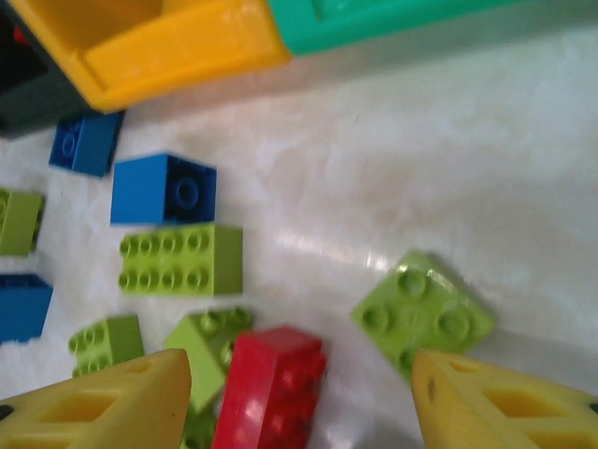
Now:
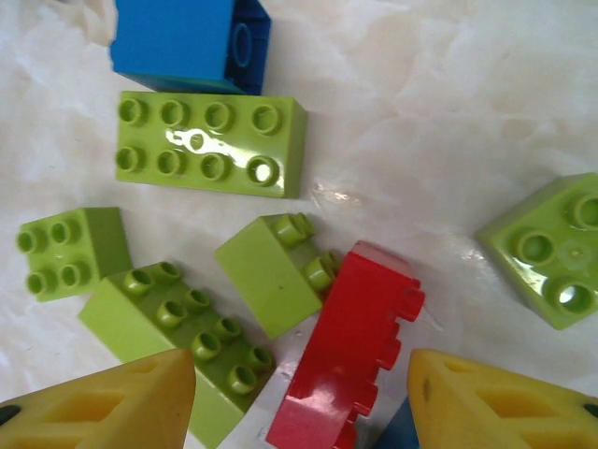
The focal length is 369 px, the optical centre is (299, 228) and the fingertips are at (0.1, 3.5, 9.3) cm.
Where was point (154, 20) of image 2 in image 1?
[128, 187]
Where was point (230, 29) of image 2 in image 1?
[166, 186]
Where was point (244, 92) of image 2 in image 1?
[190, 223]
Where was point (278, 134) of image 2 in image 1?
[206, 250]
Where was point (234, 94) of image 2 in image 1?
[184, 226]
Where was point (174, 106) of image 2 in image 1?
[147, 241]
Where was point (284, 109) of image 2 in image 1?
[208, 232]
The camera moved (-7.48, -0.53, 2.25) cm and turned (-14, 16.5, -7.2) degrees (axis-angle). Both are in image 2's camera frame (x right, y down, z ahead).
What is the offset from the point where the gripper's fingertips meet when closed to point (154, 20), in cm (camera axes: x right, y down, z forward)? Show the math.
Match in image 1: (128, 187)
Lens distortion: small
With the camera's turn undone = (128, 187) rotated by (14, -16.5, 7.2) degrees = (-32, 34)
Shift in x = -32 - 154 = -186 px
Pixels from centre = -32 - 299 = -331 px
Depth = (focal length × move right - pixels from centre × move ahead) / shift = (369 × (-7.48) - (-331) × 2.25) / (-186) = (-2760.12 - (-744.75)) / (-186) = -2015.37 / (-186) = 10.8 cm
Right of the camera = (x - centre x) × depth / focal length = (154 - 299) × 10.8 / 369 = -4.2 cm
Down from the camera = (y - centre y) × depth / focal length = (20 - 228) × 10.8 / 369 = -6.1 cm
From the fingertips = (right, down, depth) - fingertips = (-4.2, -6.1, 10.8) - (0.1, 3.5, 9.3) = (-4.3, -9.6, 1.5) cm
Between the fingers? no
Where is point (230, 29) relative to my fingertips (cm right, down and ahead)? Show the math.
Match in image 1: (166, 186)
Lens distortion: small
With the camera's turn undone = (166, 186) rotated by (14, -16.5, 7.2) degrees = (26, 44)
Shift in x = 26 - 230 = -204 px
Pixels from centre = 26 - 299 = -273 px
Depth = (focal length × move right - pixels from centre × move ahead) / shift = (369 × (-7.48) - (-273) × 2.25) / (-204) = (-2760.12 - (-614.25)) / (-204) = -2145.87 / (-204) = 10.5 cm
Right of the camera = (x - centre x) × depth / focal length = (230 - 299) × 10.5 / 369 = -2.0 cm
Down from the camera = (y - centre y) × depth / focal length = (29 - 228) × 10.5 / 369 = -5.7 cm
From the fingertips = (right, down, depth) - fingertips = (-2.0, -5.7, 10.5) - (0.1, 3.5, 9.3) = (-2.1, -9.2, 1.2) cm
Between the fingers? no
